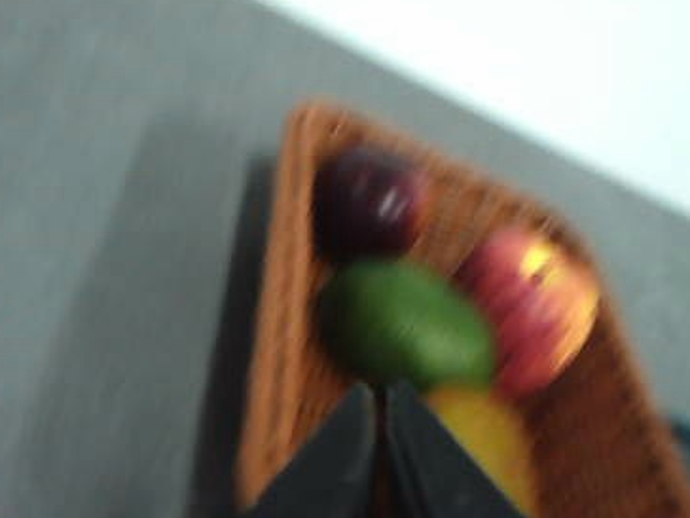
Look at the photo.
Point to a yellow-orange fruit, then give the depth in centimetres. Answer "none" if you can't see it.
491,439, 32 cm
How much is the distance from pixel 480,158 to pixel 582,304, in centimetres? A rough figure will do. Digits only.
31
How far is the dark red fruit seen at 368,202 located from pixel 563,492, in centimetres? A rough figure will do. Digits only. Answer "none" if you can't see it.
16
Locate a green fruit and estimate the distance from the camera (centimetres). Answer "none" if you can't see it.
402,321, 36 cm
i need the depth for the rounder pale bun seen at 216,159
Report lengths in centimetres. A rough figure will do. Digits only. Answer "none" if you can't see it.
none
